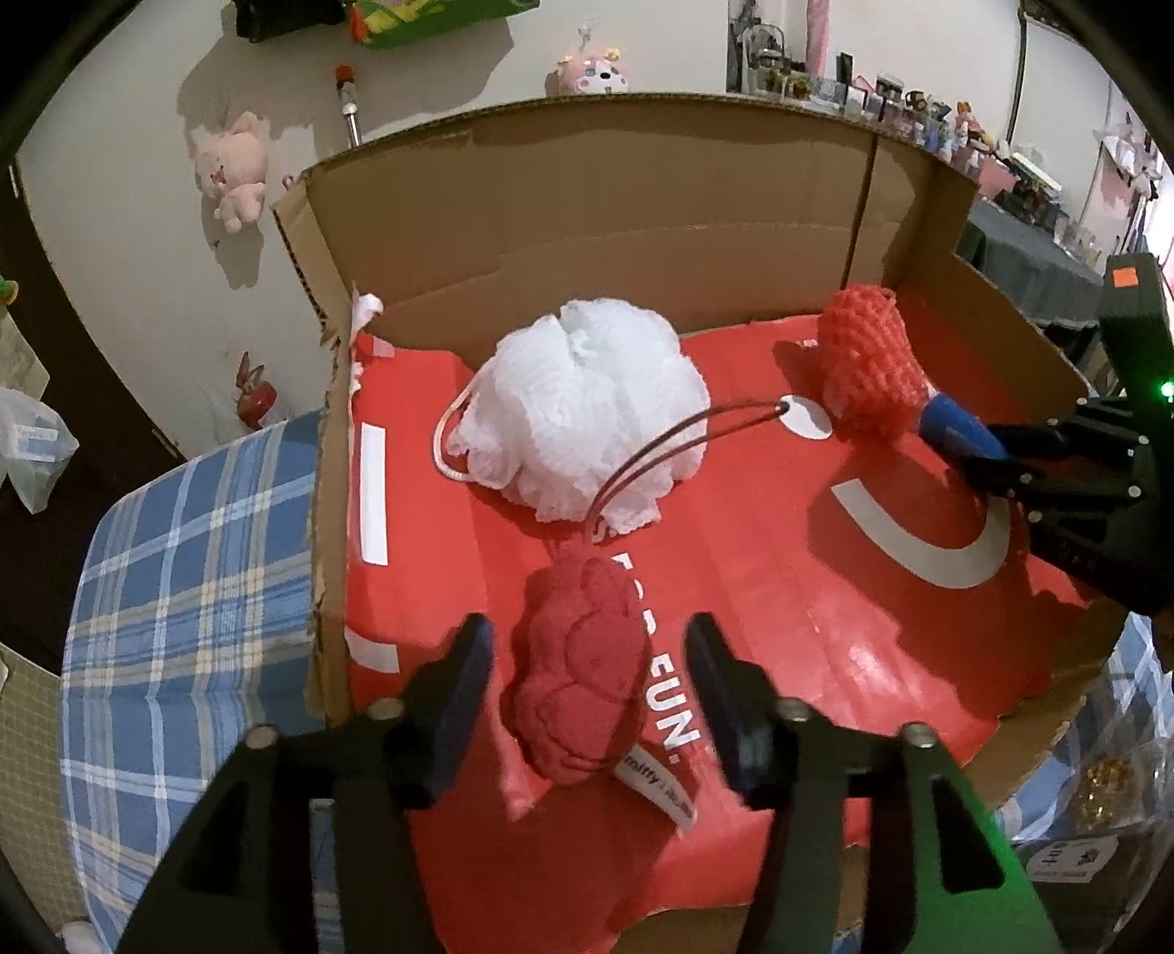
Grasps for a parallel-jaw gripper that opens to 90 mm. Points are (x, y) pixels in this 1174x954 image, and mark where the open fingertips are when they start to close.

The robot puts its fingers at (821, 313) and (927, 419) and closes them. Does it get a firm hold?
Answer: No

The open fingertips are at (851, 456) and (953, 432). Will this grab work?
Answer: No

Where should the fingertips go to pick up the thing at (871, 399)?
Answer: [[808, 365], [923, 359]]

